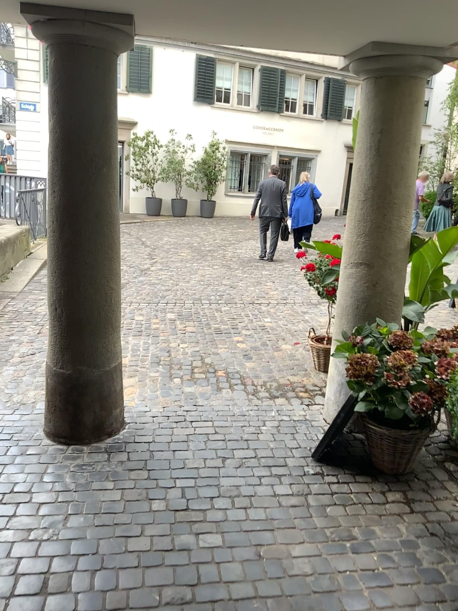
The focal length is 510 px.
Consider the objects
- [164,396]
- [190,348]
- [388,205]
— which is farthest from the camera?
[190,348]

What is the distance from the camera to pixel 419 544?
7.00ft

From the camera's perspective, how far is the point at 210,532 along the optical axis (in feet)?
7.00

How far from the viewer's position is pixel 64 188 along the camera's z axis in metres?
2.59

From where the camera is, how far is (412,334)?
9.21 feet

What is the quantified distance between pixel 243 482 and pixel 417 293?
1.93m

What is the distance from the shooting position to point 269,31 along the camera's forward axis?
7.92 feet

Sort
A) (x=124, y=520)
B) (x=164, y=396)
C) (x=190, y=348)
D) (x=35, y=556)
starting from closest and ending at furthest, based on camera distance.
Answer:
(x=35, y=556) → (x=124, y=520) → (x=164, y=396) → (x=190, y=348)

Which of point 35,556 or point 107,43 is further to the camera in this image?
point 107,43

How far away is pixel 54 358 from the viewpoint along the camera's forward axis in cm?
278

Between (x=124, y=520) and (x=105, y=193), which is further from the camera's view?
(x=105, y=193)

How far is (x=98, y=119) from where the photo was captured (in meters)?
2.49

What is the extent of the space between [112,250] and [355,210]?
4.66ft

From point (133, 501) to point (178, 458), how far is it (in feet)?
1.40

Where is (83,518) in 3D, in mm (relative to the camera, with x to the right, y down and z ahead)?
(-622, 942, 2180)

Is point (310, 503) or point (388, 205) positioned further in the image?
point (388, 205)

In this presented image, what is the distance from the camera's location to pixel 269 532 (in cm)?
215

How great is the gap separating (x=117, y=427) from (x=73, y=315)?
70 centimetres

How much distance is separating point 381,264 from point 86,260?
1643mm

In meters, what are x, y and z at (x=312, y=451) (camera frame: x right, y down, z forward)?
(0.47, 0.85, 2.84)

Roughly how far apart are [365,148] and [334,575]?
2161mm

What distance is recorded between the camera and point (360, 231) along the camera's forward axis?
2.96 meters

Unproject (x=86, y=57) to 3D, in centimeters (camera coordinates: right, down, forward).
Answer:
(-68, -115, 242)
